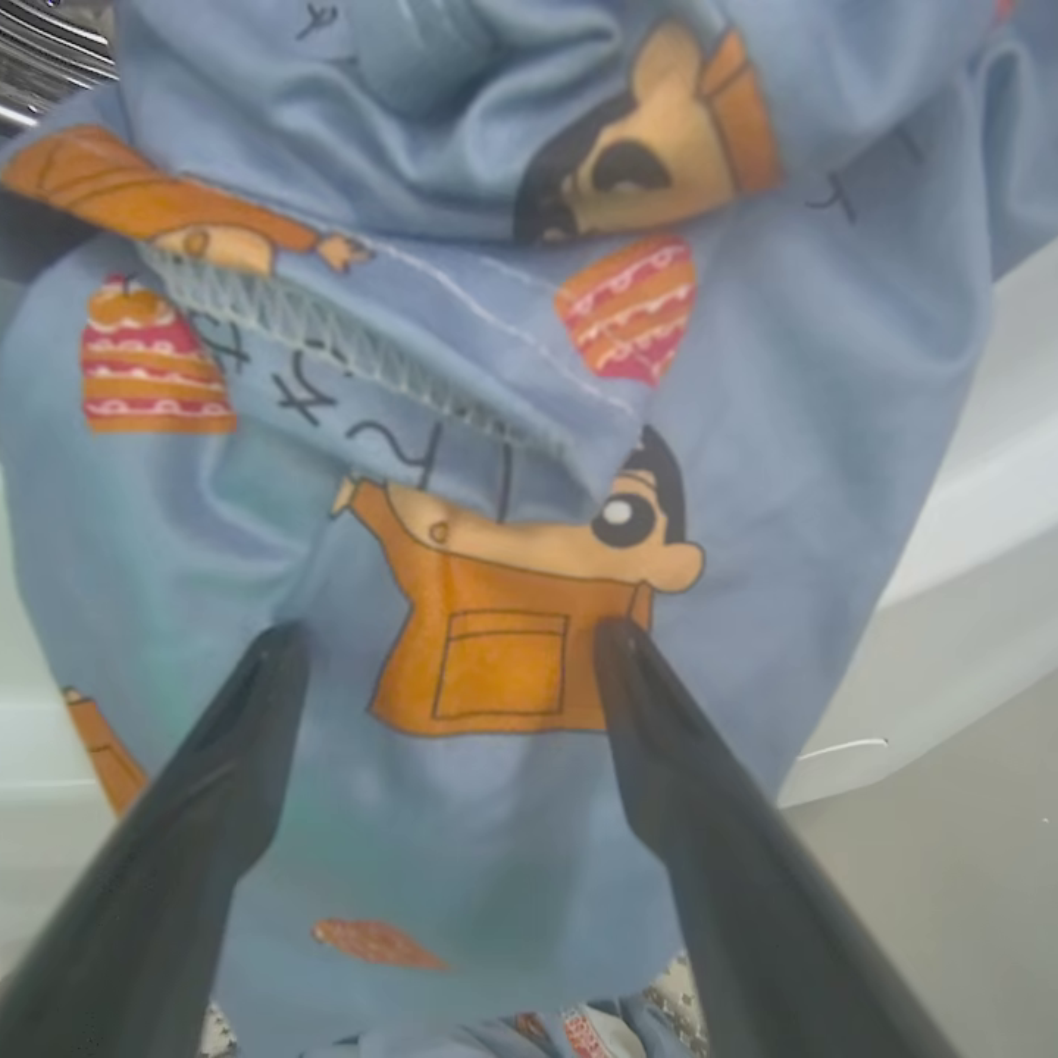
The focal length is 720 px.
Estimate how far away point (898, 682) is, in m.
0.243
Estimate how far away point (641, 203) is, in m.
0.071
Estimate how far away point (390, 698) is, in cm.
9.0
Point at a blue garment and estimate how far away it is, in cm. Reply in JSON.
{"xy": [481, 372], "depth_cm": 6.6}
